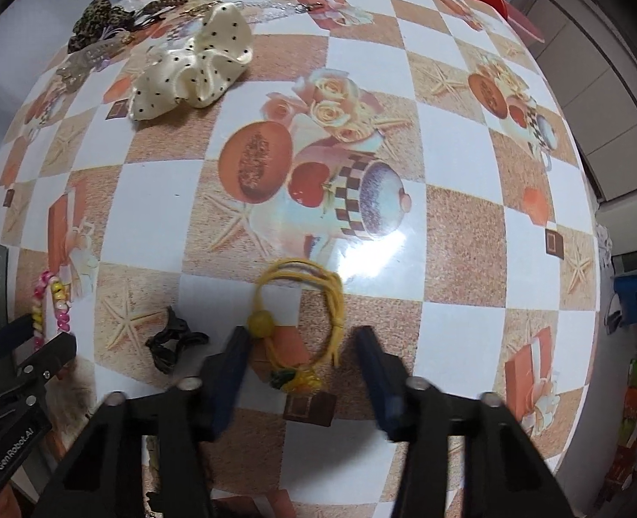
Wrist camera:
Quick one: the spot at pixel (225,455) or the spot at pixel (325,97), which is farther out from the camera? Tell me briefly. The spot at pixel (325,97) is the farther one.
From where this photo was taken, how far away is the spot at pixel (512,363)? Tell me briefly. I'd estimate 12.8 cm.
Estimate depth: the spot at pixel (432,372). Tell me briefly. About 12.6 cm from the camera.
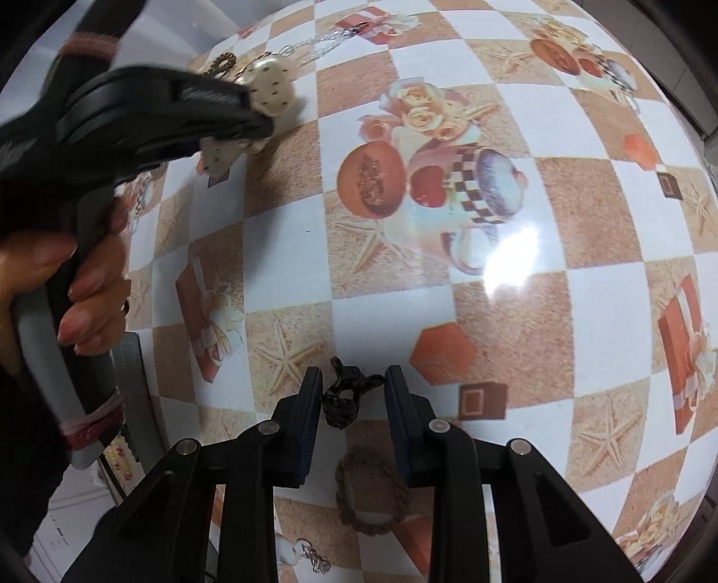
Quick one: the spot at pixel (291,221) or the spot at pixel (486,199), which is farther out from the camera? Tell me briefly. The spot at pixel (291,221) is the farther one.
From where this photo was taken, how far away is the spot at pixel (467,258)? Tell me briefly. I'd estimate 12.8 cm.
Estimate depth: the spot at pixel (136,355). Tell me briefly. About 21.6 cm from the camera.
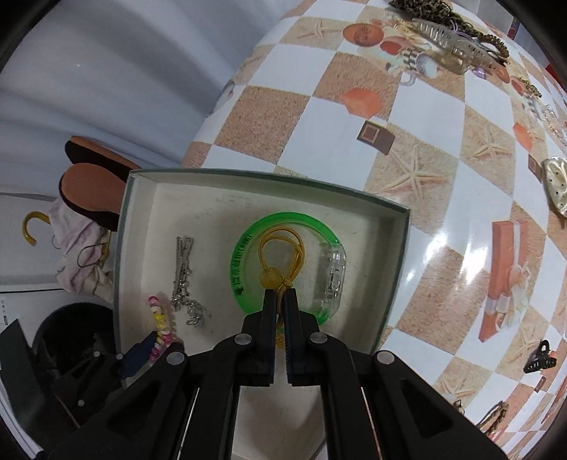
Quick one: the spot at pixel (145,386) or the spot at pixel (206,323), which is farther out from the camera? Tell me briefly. The spot at pixel (206,323) is the farther one.
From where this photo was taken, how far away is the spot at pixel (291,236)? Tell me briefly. I'd estimate 14.3 cm.
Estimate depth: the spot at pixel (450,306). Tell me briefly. About 11.3 cm from the camera.
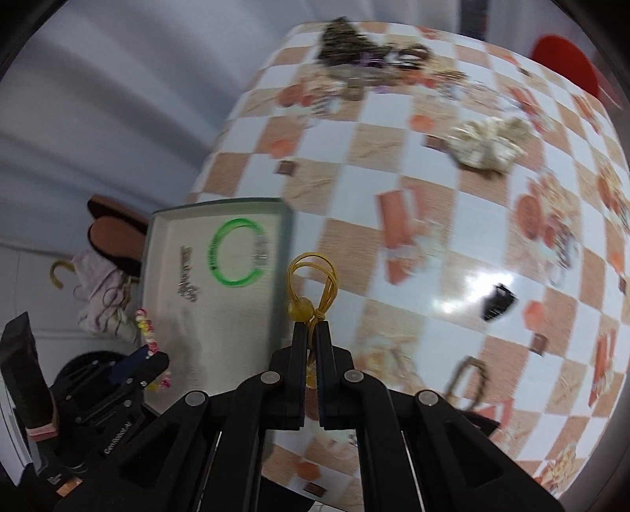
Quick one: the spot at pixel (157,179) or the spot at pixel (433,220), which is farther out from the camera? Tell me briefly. The spot at pixel (157,179) is the farther one.
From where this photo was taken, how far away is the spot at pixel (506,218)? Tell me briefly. I'd estimate 18.7 cm.
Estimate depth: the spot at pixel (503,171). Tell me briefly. About 18.0 cm from the camera.
